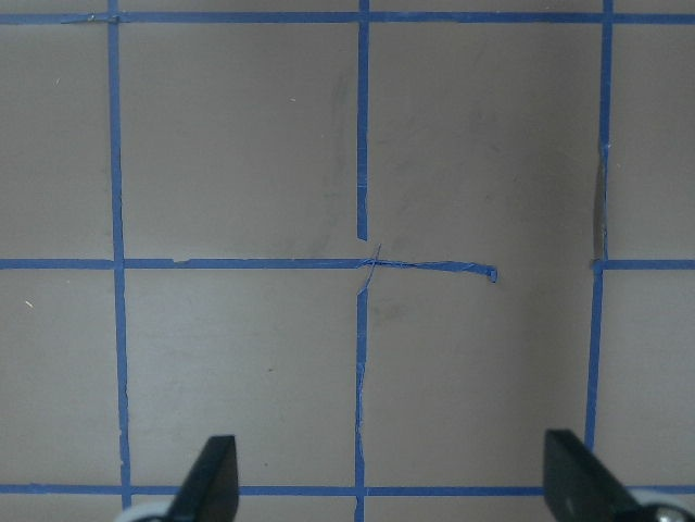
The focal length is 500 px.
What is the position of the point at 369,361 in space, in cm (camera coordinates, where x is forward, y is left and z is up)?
(51.4, -2.1, -10.1)

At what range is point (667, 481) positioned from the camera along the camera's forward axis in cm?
52.5

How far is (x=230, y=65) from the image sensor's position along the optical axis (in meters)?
0.485

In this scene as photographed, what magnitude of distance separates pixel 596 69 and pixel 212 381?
1.605 ft

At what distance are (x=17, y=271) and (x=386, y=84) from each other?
1.350 ft

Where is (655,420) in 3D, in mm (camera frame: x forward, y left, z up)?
(519, -317, -163)

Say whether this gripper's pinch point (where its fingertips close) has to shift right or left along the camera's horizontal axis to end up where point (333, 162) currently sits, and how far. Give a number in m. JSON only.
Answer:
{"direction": "left", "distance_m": 0.027}

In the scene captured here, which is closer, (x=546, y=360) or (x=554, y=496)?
(x=554, y=496)

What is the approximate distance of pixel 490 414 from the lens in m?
0.519

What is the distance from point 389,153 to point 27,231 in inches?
14.50

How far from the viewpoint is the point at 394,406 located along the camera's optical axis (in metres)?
0.518

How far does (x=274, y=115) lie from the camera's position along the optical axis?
49.0cm

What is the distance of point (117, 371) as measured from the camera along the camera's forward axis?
1.690 feet

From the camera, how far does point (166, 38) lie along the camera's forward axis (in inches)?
19.01

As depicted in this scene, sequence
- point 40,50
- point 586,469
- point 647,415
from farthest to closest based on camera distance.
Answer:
1. point 647,415
2. point 40,50
3. point 586,469

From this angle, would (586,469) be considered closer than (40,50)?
Yes

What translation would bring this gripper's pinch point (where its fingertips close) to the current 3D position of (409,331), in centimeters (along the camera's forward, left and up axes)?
(35.0, -4.9, -1.2)

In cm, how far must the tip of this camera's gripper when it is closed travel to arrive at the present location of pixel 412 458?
39.5

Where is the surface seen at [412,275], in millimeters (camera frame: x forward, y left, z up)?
(505, -63, -13)

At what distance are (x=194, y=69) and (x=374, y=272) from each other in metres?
0.263

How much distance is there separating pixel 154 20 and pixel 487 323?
0.439m

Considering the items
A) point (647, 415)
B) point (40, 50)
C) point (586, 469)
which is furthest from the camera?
point (647, 415)

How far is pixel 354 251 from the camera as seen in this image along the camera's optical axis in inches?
19.79

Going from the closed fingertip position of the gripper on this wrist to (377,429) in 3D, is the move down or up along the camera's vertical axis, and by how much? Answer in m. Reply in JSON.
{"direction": "down", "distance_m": 0.114}

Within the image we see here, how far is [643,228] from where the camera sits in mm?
500

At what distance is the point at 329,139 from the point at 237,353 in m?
0.234
